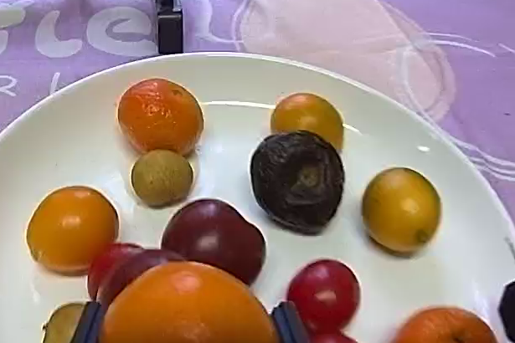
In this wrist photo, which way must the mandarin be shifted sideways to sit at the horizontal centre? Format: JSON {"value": "right"}
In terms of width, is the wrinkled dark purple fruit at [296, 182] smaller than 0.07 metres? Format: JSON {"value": true}
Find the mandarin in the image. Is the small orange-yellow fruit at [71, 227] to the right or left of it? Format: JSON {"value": "left"}
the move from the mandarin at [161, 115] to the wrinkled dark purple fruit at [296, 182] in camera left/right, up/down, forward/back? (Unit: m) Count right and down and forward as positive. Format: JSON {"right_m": 0.060, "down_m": 0.032, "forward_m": -0.019}
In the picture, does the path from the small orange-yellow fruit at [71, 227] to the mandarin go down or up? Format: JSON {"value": "up"}
